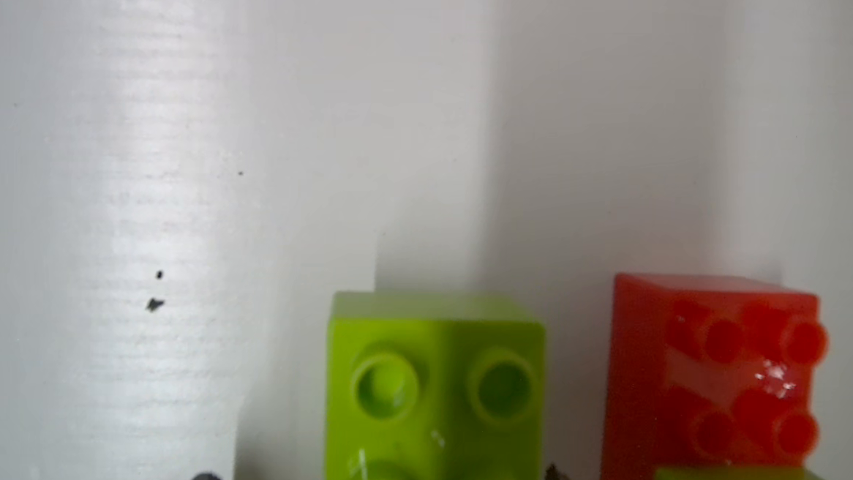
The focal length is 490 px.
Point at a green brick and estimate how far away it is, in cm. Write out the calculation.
Position in the image: (437, 379)
Edges: (326, 426), (541, 432)
Apparent span = √((541 − 326)² + (432 − 426)²) = 215 px
Real span ≈ 3.5 cm
Depth = focal length × real span ÷ apparent span = 490 × 3.5 ÷ 215 = 8.0 cm
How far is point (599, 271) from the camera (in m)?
0.109
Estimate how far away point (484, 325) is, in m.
0.078
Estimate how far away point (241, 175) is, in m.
0.101
